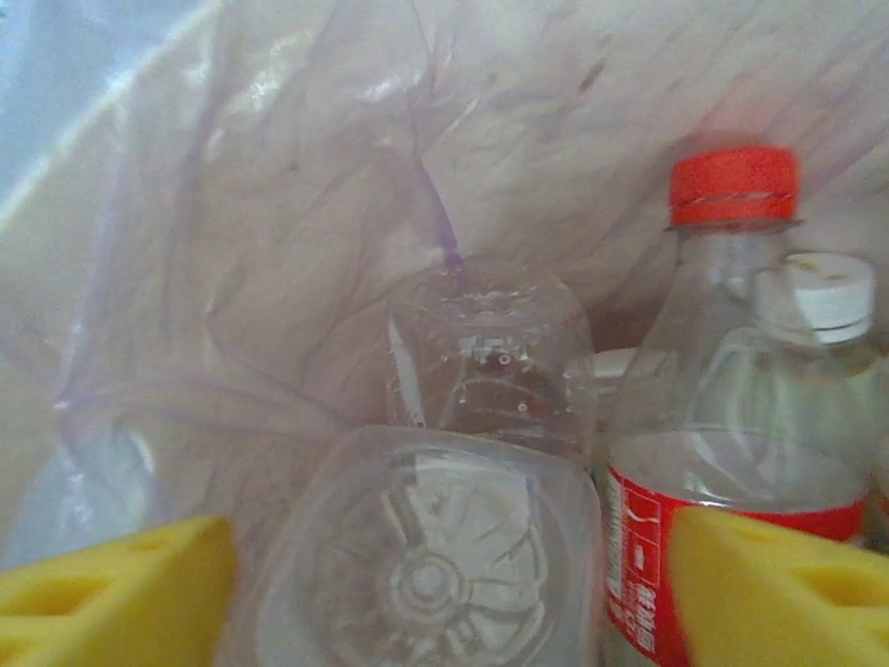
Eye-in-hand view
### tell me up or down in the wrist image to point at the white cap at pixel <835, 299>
Up.

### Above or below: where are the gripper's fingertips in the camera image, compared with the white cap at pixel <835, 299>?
Below.

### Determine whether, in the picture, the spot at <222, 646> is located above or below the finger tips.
Below.

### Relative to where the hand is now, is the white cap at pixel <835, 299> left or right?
Right.

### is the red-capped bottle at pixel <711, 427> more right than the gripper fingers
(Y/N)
Y.

